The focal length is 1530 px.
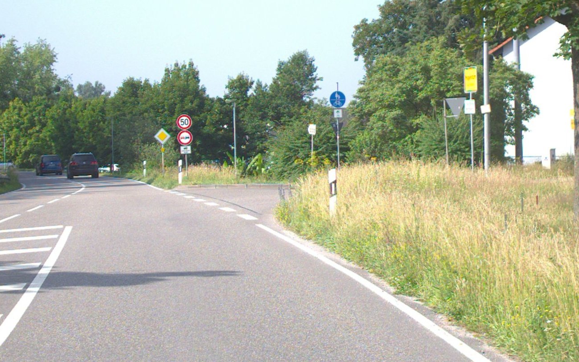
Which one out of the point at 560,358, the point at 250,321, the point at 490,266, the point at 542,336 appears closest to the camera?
the point at 560,358

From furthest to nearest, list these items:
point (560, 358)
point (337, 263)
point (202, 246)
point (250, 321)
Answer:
point (202, 246) → point (337, 263) → point (250, 321) → point (560, 358)

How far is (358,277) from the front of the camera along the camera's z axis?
1613cm

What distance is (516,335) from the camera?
11.3 meters

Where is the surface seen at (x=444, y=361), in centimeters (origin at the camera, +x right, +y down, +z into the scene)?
(102, 118, 1012)

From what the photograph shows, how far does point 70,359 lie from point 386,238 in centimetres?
985

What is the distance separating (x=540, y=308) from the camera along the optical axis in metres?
10.9

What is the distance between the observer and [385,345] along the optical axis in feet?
36.0

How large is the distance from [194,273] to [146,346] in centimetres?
574

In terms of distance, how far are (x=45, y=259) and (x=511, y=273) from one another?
681 cm

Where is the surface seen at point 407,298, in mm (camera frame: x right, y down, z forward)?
(1080, 1068, 14050)

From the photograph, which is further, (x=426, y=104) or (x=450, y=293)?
(x=426, y=104)

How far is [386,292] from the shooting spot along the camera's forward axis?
1465 centimetres

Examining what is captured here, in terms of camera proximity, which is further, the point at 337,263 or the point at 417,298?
the point at 337,263

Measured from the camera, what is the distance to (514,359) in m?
10.3

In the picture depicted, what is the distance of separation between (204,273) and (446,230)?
2.70 m

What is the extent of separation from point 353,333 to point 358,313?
132 centimetres

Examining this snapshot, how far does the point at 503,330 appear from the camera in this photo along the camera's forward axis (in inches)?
462

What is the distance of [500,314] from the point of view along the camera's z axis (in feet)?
40.4

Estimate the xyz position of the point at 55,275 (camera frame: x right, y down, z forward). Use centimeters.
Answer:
(-247, 99, 1614)

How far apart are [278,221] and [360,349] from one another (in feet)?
50.8

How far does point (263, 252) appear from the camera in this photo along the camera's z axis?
19.8 meters

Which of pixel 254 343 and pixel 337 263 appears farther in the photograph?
pixel 337 263
